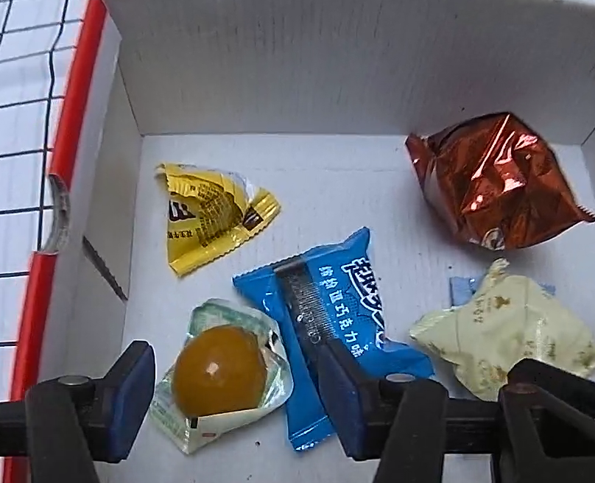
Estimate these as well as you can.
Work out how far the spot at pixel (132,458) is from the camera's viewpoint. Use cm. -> Roughly 23.4 cm.
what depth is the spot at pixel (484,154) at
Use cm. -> Roughly 24.7 cm.
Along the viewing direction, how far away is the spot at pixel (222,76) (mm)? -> Roughly 264 mm.
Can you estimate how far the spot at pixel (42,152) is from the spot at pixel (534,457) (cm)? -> Roughly 30.6 cm.
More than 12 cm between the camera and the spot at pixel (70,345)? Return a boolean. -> True
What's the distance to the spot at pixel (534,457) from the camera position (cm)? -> Roughly 7.0 cm.
